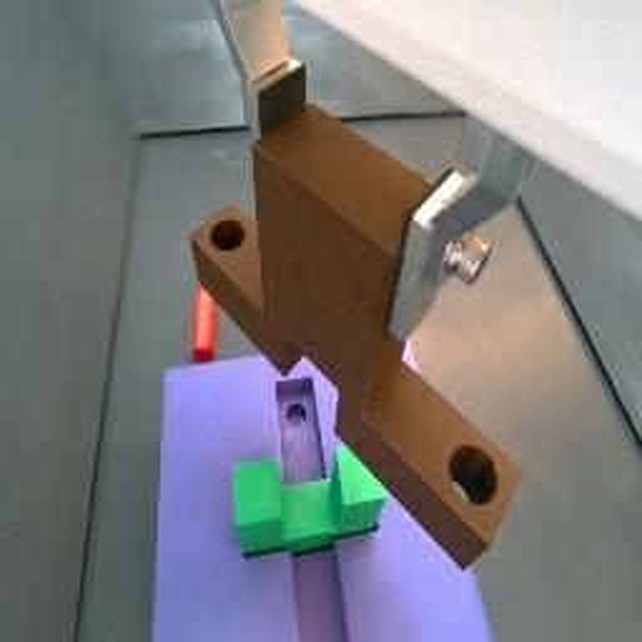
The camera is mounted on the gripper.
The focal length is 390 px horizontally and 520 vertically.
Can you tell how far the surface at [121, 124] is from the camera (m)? I'd estimate 0.567 m.
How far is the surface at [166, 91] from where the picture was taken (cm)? About 58.5 cm from the camera.
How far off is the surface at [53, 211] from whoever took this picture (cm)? It's roughly 41.8 cm from the lens.
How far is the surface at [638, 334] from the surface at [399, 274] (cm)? approx 43.2 cm
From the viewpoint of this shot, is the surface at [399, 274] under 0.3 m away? Yes.
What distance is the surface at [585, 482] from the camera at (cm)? Depth: 37.6 cm.
